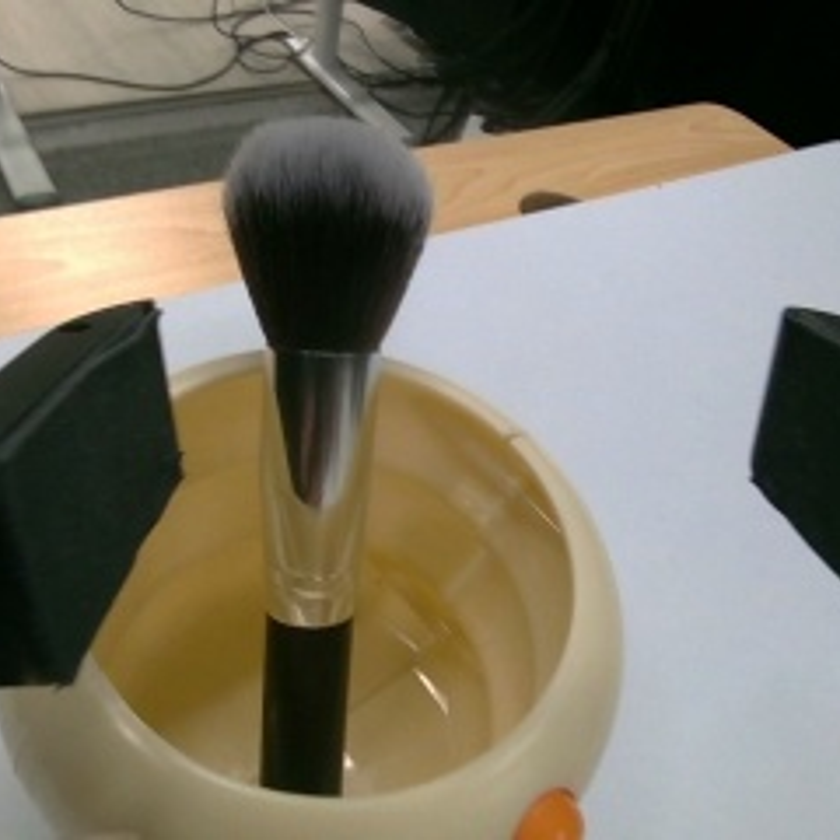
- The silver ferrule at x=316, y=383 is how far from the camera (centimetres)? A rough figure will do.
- 12 centimetres
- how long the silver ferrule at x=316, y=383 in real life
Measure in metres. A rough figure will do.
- 0.05 metres
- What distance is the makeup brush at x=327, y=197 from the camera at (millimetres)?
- 105 millimetres
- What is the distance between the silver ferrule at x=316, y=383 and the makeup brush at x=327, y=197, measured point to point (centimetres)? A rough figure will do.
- 3 centimetres
